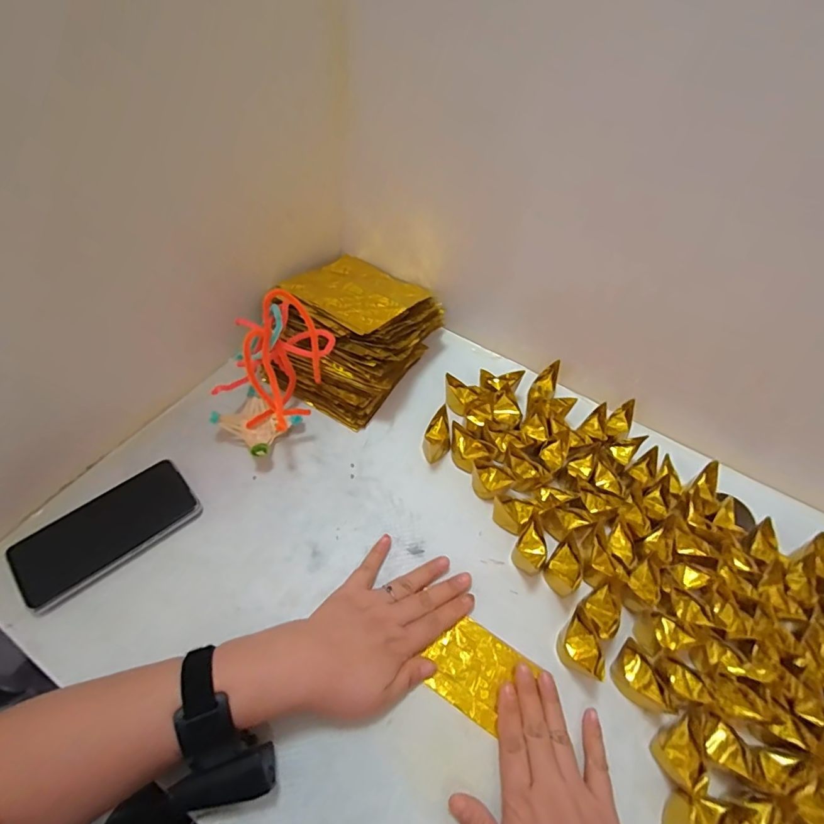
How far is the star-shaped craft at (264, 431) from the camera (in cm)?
54.0
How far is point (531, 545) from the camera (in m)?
0.46
